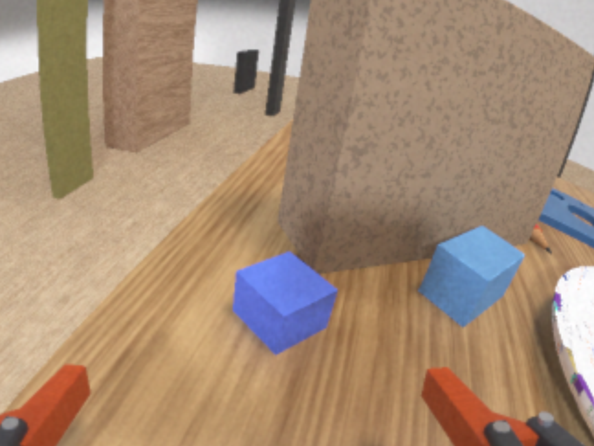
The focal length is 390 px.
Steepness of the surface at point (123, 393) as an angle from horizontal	0°
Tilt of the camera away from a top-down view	60°
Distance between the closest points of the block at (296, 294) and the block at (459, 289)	7 cm
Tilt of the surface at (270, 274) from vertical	90°
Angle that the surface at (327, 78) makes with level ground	90°
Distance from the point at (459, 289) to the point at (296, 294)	10 cm
